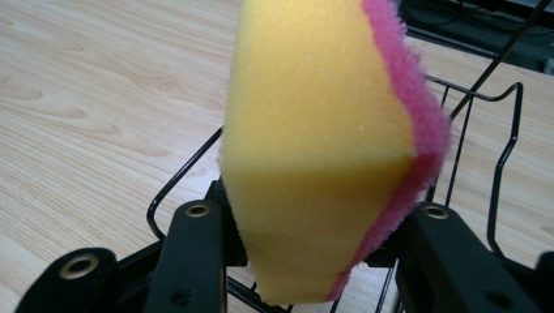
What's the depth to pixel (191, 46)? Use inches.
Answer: Close to 11.1 in.
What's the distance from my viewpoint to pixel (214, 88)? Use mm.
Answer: It's about 249 mm away.
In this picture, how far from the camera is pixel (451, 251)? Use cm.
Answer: Roughly 6.1 cm from the viewpoint.
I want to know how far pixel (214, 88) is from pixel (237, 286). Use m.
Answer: Straight line: 0.185 m.
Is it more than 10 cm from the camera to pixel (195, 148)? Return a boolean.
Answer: true
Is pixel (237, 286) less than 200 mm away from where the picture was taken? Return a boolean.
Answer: true
